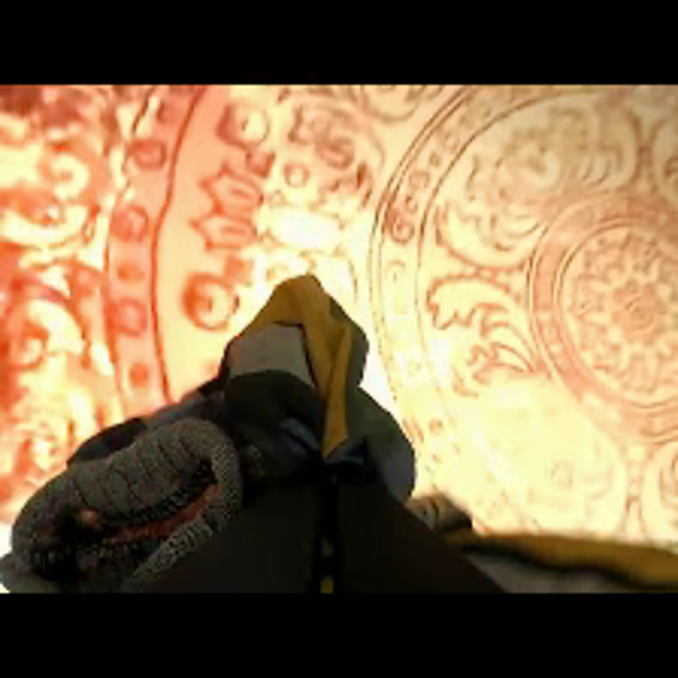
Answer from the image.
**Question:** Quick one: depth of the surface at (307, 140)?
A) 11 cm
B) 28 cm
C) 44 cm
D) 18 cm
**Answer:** C

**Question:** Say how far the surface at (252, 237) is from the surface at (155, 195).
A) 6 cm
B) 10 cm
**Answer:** A

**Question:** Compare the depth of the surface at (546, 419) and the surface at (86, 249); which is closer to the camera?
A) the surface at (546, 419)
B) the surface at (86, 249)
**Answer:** B

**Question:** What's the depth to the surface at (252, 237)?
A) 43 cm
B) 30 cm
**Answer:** A

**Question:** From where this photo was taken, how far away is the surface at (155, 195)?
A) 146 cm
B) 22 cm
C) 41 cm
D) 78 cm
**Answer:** C

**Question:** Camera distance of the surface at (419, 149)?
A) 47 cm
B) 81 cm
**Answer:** A

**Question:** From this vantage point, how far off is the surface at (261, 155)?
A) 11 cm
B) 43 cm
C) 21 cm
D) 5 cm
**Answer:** B

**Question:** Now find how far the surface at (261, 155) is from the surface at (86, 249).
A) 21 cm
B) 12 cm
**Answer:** B

